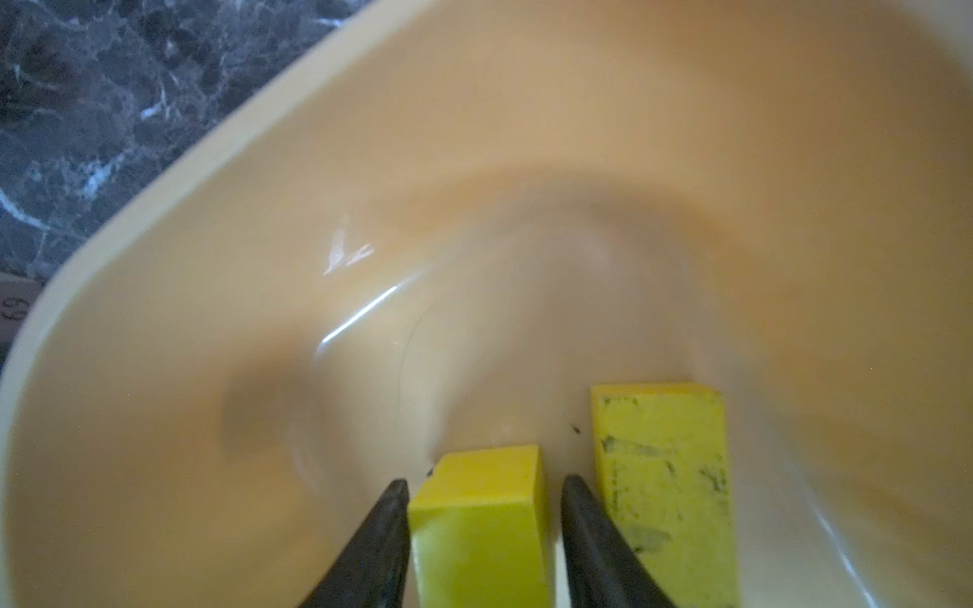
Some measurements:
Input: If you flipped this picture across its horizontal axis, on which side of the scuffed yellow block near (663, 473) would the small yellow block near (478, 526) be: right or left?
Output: left
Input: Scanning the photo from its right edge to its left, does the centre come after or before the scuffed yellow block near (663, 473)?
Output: after
